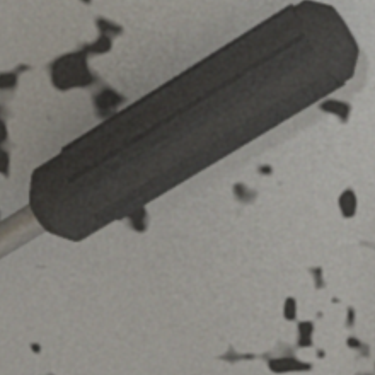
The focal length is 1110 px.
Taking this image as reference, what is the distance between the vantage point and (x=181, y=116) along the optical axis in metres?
0.180

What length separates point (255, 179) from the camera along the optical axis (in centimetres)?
20.1

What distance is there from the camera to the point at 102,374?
0.222 m

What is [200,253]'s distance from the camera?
0.208 metres

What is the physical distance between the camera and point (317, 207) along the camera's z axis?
20.2 centimetres

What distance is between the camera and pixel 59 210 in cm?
18.9
